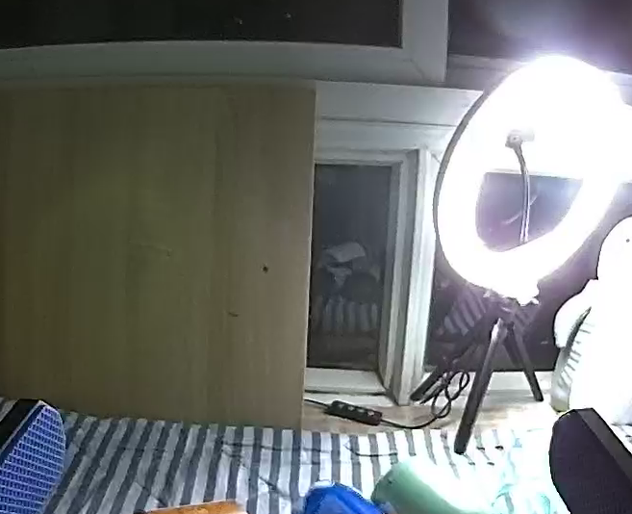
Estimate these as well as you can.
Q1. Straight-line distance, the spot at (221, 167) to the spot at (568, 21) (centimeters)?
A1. 52.0

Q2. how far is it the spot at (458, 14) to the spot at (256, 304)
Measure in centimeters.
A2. 46.6

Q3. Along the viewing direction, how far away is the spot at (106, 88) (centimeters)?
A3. 69.2

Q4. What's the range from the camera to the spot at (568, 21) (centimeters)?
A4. 73.5

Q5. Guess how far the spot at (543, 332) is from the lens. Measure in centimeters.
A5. 82.2

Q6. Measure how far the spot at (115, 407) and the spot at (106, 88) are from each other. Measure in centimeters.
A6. 40.4

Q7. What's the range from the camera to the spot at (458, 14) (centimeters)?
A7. 73.8

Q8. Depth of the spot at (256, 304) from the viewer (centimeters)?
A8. 70.3

